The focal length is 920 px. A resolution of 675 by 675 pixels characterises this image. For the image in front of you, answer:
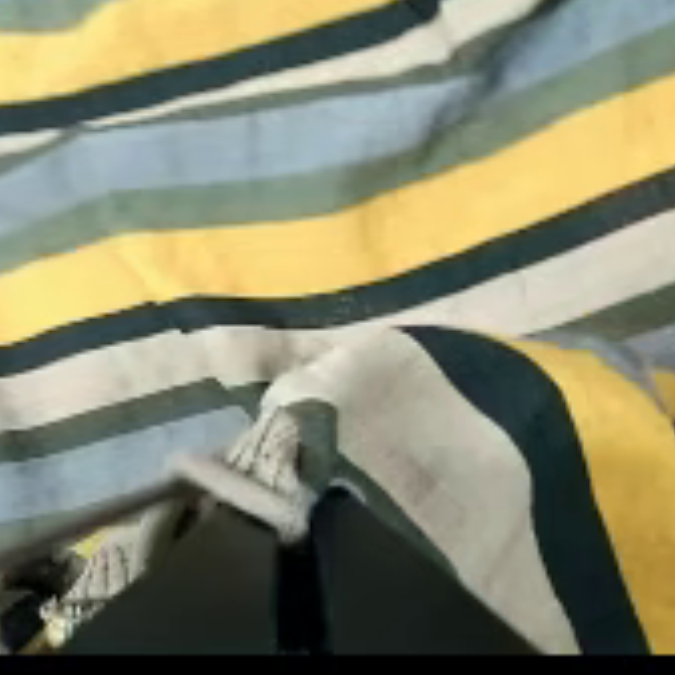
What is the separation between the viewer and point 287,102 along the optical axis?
1.190 ft

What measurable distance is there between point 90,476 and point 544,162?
0.210 m

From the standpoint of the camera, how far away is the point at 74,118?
0.385 meters

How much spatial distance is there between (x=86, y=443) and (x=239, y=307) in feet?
0.271

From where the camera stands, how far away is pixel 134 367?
36.0 cm

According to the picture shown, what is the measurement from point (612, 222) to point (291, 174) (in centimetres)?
12.0

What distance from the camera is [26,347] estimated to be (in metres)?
0.372

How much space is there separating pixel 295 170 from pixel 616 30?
12.5 cm

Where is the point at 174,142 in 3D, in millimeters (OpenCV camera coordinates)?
(-65, -78, 369)

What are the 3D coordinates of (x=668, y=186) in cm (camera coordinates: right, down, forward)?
(11.4, -5.2, 33.0)

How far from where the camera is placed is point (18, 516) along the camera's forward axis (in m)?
0.363

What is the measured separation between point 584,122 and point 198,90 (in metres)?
0.149

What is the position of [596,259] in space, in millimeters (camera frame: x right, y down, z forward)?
(91, -28, 334)

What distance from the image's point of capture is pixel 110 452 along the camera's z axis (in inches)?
14.13

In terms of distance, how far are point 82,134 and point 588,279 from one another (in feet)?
0.690

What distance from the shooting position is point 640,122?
33.5 cm

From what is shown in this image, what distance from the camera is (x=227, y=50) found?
1.212 ft

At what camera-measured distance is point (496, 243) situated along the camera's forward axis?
1.127ft
